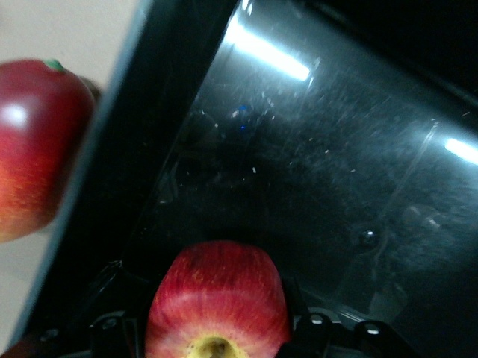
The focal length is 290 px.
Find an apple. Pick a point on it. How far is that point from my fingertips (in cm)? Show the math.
Where the fingertips would meet: at (223, 291), depth ≈ 16.4 cm
Apple: at (218, 307), depth ≈ 11.2 cm
Forward = object depth − fingertip depth = 11.2 − 16.4 = -5.2 cm
Right of the fingertips ≈ 0.1 cm
Down from the fingertips ≈ -1.4 cm
Distance = √(forward² + right² + down²) = √((-5.2)² + 0.1² + (-1.4)²) = 5.4 cm
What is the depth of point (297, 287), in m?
0.14
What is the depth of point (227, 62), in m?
0.17
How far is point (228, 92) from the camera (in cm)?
17.9
